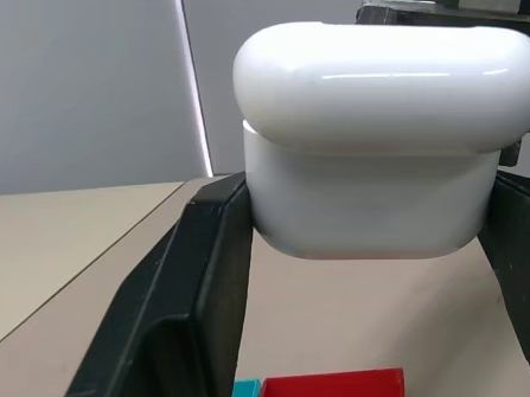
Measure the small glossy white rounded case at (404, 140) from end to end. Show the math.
Real span ≈ 4.6 cm
Edges: (244, 140), (515, 140)
Span in pixels = 515 - 244 = 271 px
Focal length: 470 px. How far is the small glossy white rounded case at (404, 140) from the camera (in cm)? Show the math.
Distance from the camera = focal length * real span / span in pixels = 470 * 4.6 / 271 = 8.0 cm
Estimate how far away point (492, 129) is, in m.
0.074
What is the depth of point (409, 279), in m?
0.373
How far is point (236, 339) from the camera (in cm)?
8.0
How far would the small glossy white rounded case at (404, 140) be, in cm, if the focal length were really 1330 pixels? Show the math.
Distance from the camera = focal length * real span / span in pixels = 1330 * 4.6 / 271 = 22.6 cm
